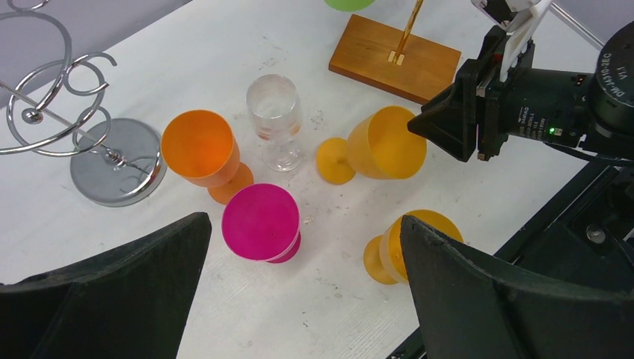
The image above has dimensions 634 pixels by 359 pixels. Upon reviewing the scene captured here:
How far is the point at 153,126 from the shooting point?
547mm

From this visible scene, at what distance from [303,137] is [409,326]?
0.336 meters

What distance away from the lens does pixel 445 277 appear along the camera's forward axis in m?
0.096

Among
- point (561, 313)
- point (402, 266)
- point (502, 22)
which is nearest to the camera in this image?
point (561, 313)

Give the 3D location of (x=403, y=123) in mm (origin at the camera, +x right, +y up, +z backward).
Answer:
(100, 68, -368)

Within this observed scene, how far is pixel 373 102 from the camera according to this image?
57.1 centimetres

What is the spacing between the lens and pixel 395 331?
18.47 inches

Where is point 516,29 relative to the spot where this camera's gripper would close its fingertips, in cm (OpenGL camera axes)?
(14.7, 12.6, -7.6)

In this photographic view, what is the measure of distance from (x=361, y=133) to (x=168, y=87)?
387mm

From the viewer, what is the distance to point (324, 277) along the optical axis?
488 mm

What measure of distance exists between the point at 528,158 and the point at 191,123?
539mm

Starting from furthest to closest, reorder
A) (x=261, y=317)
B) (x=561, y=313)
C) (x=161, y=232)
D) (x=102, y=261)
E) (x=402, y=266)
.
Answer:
(x=261, y=317)
(x=402, y=266)
(x=161, y=232)
(x=102, y=261)
(x=561, y=313)

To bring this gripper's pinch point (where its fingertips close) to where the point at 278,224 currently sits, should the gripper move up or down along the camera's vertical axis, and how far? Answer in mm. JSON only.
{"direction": "down", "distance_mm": 27}

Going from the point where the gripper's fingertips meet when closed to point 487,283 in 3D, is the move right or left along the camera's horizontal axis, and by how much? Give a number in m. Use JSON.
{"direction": "right", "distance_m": 0.044}

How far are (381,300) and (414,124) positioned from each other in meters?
0.271

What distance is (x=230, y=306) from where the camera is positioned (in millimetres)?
474

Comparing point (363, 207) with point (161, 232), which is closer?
point (161, 232)

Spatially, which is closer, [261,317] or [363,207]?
[261,317]

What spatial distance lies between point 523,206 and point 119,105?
70.4 cm

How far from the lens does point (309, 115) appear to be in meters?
0.561

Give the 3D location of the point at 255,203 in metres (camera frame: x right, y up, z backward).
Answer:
(-0.065, -0.021, -0.354)

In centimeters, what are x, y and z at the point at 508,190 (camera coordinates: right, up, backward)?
(32.1, -1.1, -53.3)

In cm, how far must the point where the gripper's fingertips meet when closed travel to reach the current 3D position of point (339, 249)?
36.3

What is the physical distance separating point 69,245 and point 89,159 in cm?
13.5

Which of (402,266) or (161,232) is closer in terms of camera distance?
(161,232)

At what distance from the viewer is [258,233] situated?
345 mm

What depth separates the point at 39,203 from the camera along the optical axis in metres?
0.505
